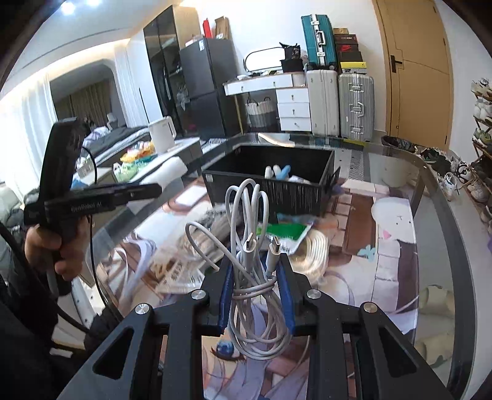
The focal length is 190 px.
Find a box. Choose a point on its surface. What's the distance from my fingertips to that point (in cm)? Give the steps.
Where the fingertips would meet: at (256, 265), depth ~ 12.9 cm
Box: at (313, 166), depth ~ 29.9 cm
Ahead = object depth - fingertip depth = 29.9 - 12.9 = 17.0 cm
Right of the fingertips ~ 9.6 cm
Down from the fingertips ~ -11.6 cm
Total distance = sqrt(ahead**2 + right**2 + down**2) = sqrt(17.0**2 + 9.6**2 + (-11.6)**2) = 22.7 cm
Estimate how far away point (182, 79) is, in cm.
209.1
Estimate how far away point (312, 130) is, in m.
1.763
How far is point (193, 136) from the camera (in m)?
2.691
